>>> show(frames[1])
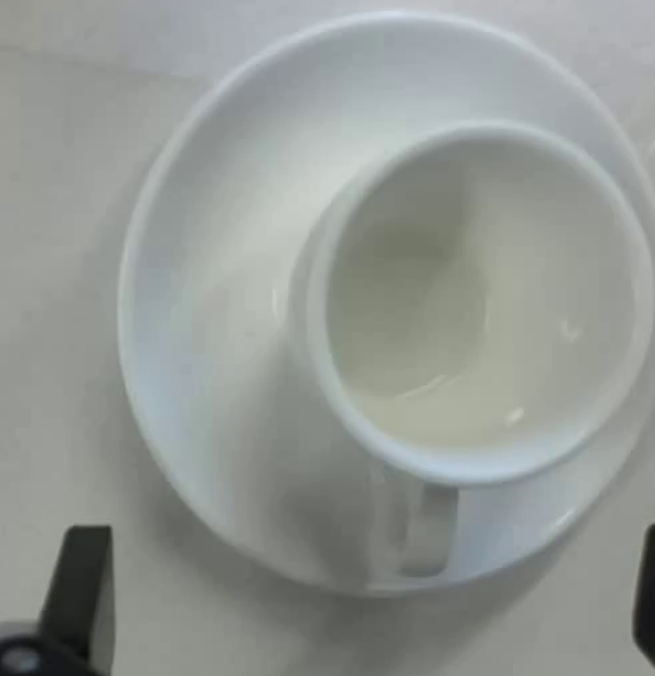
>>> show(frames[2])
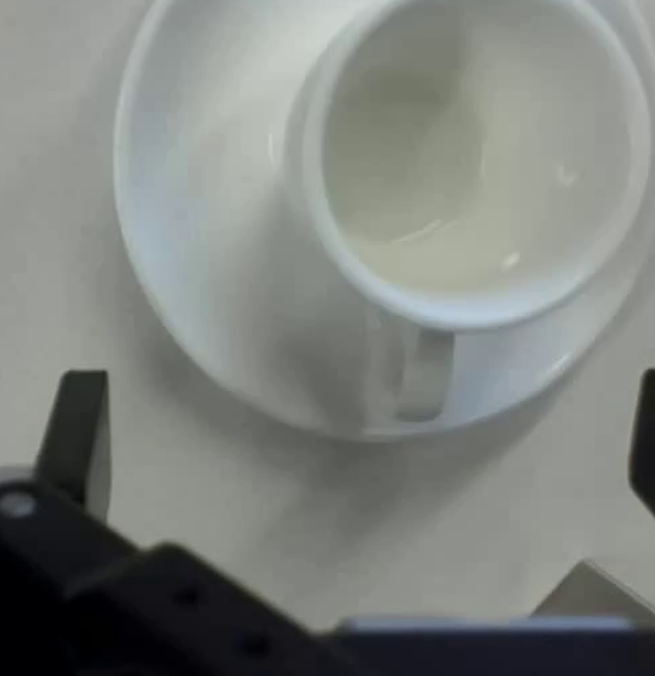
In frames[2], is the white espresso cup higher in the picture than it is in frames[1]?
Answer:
yes
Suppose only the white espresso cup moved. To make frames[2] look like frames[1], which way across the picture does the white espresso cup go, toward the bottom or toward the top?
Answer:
toward the bottom
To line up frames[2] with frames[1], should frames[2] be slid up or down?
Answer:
down
